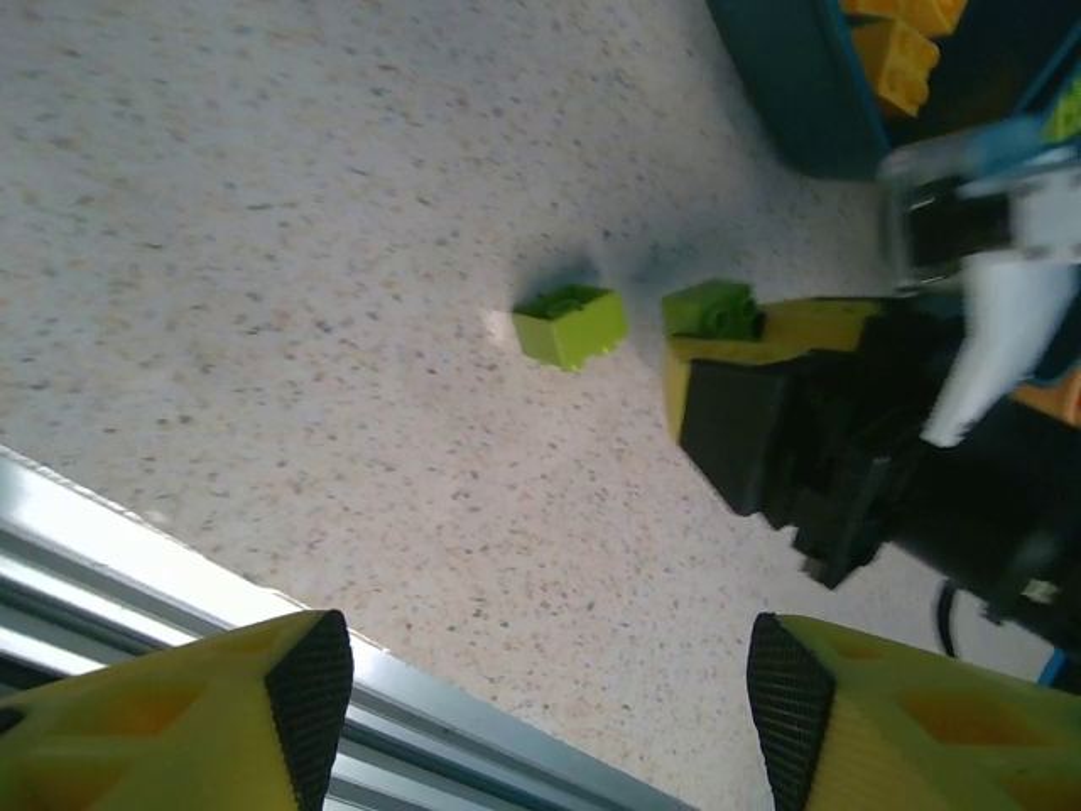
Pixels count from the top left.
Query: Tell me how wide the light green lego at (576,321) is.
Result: Around 1.7 inches
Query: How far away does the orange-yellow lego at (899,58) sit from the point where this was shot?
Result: Around 11.3 inches
